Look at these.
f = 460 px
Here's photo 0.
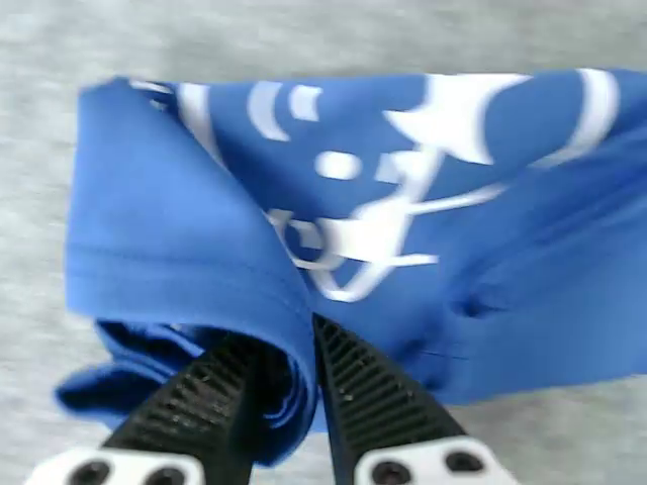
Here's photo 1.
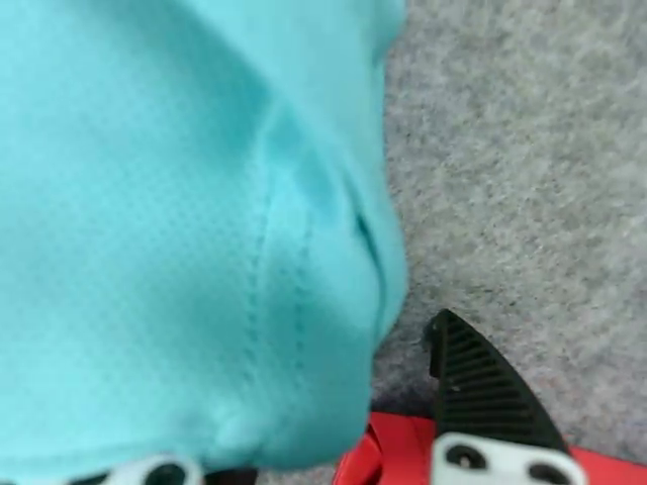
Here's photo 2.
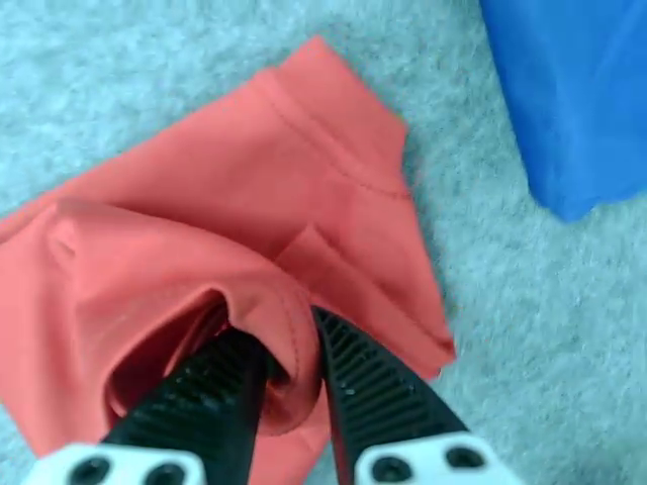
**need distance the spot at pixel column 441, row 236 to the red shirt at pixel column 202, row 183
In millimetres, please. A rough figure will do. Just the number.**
100

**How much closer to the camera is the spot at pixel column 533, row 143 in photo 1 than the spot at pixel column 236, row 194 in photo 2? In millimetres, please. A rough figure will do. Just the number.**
63

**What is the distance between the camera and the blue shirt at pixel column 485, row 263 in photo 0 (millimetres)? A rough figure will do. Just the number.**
163

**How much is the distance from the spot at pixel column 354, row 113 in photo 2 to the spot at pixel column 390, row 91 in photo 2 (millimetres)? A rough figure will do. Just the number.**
20

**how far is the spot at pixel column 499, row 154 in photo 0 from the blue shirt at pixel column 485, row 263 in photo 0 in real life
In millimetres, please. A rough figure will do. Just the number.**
38

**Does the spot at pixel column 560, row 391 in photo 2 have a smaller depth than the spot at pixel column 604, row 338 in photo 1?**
nope

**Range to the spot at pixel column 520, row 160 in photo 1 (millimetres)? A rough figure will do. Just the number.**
107

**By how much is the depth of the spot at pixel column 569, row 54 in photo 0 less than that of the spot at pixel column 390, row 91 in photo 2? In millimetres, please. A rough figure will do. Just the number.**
24

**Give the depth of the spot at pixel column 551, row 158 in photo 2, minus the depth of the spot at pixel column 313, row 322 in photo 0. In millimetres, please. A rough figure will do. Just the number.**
45

